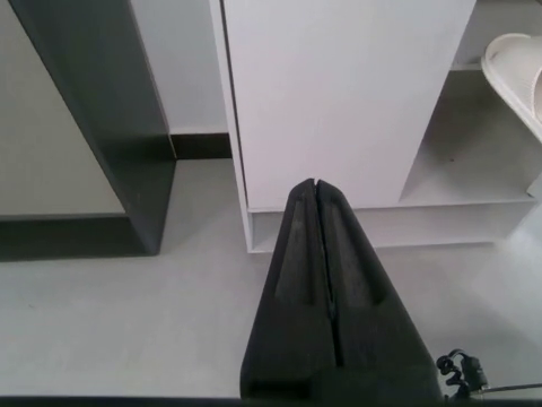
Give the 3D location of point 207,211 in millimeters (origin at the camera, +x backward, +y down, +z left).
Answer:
(-709, 17, 120)

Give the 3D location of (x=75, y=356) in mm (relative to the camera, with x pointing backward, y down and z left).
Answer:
(-553, 228, 291)

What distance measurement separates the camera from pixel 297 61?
1.207 ft

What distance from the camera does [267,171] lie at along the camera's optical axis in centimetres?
48.5

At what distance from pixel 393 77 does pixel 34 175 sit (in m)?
0.45

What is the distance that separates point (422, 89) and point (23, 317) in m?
0.67

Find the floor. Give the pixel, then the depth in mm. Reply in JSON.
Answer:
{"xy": [95, 328], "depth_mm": 578}

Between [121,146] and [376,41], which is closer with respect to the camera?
[376,41]

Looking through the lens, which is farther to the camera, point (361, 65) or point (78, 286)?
point (78, 286)

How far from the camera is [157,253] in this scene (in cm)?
65.3

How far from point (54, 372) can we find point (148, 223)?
25.2 centimetres

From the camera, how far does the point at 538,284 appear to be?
0.61 m

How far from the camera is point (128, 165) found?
0.53 meters

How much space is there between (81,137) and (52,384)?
360 mm

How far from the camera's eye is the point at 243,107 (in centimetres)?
40.6

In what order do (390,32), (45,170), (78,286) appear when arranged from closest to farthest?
(390,32) → (45,170) → (78,286)

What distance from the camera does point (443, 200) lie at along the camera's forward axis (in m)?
0.55

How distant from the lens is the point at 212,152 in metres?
0.79
